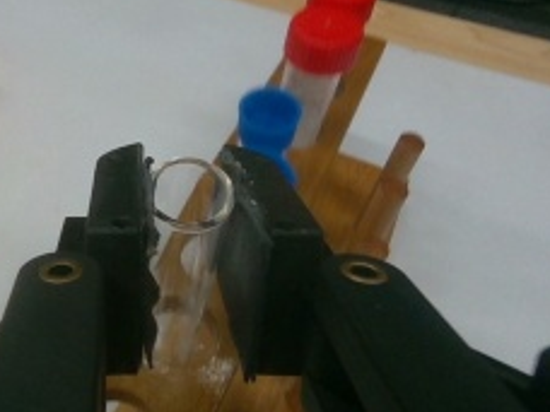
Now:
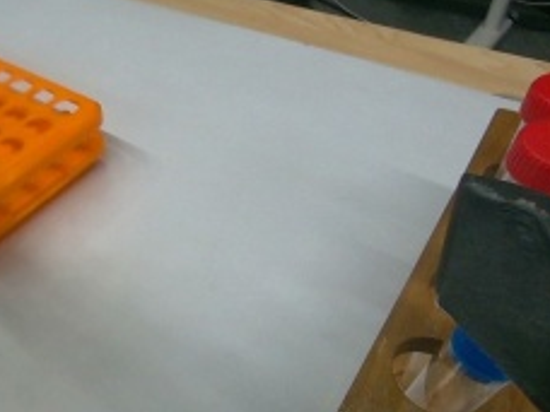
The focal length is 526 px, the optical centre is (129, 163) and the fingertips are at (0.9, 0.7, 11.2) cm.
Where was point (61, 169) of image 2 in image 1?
out of view
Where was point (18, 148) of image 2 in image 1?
out of view
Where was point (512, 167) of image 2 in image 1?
[290, 52]
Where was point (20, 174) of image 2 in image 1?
out of view
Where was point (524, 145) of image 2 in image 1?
[299, 31]
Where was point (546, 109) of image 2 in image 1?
out of view
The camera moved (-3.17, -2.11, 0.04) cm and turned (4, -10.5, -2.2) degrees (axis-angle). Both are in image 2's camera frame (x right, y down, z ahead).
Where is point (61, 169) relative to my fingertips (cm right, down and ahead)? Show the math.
Same point in image 1: out of view, so can't triangulate
Depth ≈ 32.3 cm
Right of the camera = (x − centre x) × depth / focal length = (61 − 129) × 32.3 / 526 = -4.2 cm
Down from the camera = (y − centre y) × depth / focal length = (169 − 163) × 32.3 / 526 = 0.4 cm
Offset = (right, down, depth) − fingertips = (-4.2, 0.4, 32.3) − (0.9, 0.7, 11.2) = (-5.1, -0.3, 21.1) cm
Between the fingers? no
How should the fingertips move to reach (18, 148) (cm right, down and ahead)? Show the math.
Same point in image 1: out of view, so can't triangulate
Depth ≈ 31.0 cm
Right of the camera = (x − centre x) × depth / focal length = (18 − 129) × 31.0 / 526 = -6.5 cm
Down from the camera = (y − centre y) × depth / focal length = (148 − 163) × 31.0 / 526 = -0.9 cm
Offset = (right, down, depth) − fingertips = (-6.5, -0.9, 31.0) − (0.9, 0.7, 11.2) = (-7.4, -1.6, 19.8) cm
Between the fingers? no
